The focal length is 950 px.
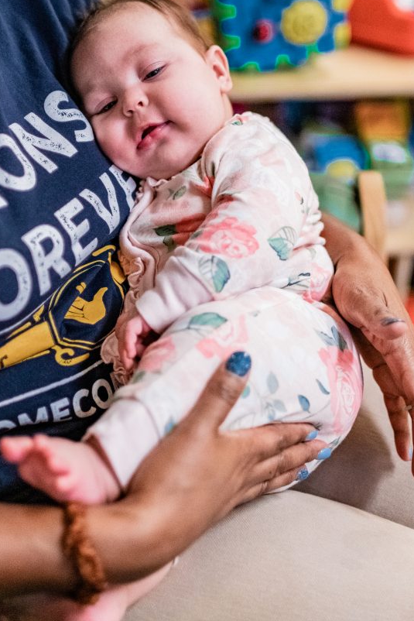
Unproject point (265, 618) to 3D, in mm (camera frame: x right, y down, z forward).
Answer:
(49, 254, 810)

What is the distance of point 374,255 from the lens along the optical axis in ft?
3.60

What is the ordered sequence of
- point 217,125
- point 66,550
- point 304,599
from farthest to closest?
point 217,125
point 304,599
point 66,550

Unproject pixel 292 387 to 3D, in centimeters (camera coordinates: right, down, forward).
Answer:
(8, 7, 84)

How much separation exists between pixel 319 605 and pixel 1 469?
29 centimetres

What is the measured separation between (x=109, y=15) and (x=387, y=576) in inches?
24.7

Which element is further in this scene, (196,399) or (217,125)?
(217,125)

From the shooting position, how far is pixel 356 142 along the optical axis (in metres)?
1.94

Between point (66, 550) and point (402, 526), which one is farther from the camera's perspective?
point (402, 526)

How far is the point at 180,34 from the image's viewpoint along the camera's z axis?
1.05 m

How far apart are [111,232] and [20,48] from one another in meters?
0.21

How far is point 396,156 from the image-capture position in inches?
74.7

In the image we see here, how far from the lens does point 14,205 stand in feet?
2.64

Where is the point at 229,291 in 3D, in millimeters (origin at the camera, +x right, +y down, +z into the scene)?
(20, -18, 864)

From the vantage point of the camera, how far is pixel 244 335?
2.71 feet

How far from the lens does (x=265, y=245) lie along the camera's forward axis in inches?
34.8

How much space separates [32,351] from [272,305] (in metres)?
0.22

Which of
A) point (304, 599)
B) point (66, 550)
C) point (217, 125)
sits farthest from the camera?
point (217, 125)

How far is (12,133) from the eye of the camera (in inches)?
33.2

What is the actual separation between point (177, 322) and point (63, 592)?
0.25 m

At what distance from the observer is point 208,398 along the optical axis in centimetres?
76

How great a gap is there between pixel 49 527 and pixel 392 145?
1400 millimetres
